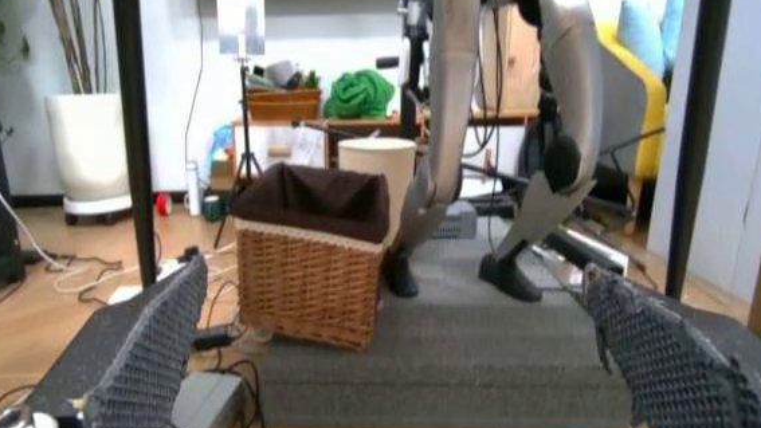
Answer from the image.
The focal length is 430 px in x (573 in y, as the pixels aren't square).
Operator: Please estimate the real-world length of the wicker basket at (308, 283), taking its longest visible dimension. Answer in a sentence.
Robot: The object referred to as the wicker basket at (308, 283) is roughly 11.5in long.
Operator: Please tell me the depth of the wicker basket at (308, 283) as seen from the camera. Answer in a sentence.
Robot: The camera sees the wicker basket at (308, 283) at a depth of 35.6in.
